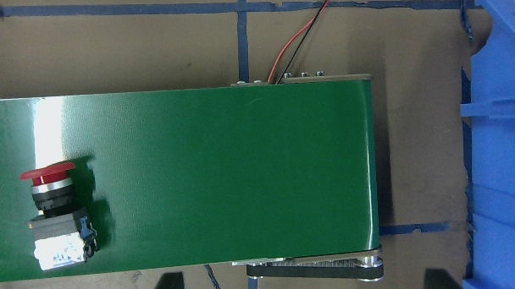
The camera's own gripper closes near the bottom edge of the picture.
Input: Along the tool's pointing axis, how far past the tip is the red-capped button? (in centimetres) Digits only.
Output: 15
Input: Is the red-capped button leftwards compared to the claw? True or false?
Output: true
